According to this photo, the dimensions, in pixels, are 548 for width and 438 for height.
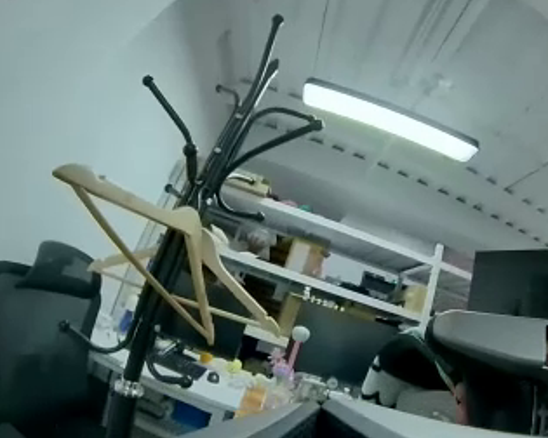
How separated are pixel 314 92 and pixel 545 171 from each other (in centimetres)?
204.8

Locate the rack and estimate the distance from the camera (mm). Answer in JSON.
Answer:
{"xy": [221, 153], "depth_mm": 520}

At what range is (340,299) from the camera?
1711 millimetres

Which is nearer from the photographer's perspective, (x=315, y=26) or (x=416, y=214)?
(x=315, y=26)

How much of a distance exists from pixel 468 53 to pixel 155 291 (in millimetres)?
1958

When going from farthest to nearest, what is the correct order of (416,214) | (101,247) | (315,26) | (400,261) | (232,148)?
(416,214) → (400,261) → (315,26) → (101,247) → (232,148)

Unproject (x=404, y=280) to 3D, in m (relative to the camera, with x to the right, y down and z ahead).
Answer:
(1.215, 0.560, 2.199)

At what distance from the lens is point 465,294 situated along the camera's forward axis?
196.9 cm

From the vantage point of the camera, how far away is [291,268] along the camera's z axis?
1973 millimetres

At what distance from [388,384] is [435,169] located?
240.8 cm

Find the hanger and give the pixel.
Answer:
(169, 251)

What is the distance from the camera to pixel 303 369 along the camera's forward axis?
1.148 m

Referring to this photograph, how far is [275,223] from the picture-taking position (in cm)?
218.4

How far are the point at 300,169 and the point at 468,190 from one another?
1764 millimetres

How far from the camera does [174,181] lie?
73.90 inches

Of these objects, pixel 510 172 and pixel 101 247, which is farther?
pixel 510 172

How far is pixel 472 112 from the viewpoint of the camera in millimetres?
1566

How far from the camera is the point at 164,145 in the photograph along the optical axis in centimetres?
167.9

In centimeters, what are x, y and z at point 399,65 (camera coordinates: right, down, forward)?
(80.0, -108.6, 157.4)
